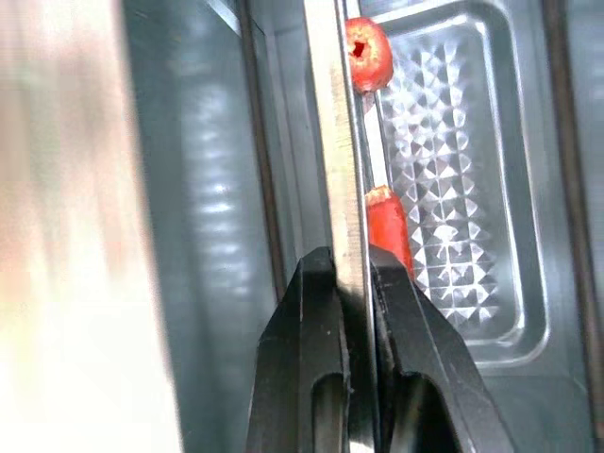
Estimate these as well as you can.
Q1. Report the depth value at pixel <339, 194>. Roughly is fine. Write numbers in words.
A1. three inches

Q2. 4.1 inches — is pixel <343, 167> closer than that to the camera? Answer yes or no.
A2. yes

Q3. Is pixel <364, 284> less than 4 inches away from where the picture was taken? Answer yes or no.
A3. yes

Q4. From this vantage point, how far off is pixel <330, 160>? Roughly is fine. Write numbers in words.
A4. three inches

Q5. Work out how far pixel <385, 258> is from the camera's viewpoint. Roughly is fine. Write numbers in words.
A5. three inches

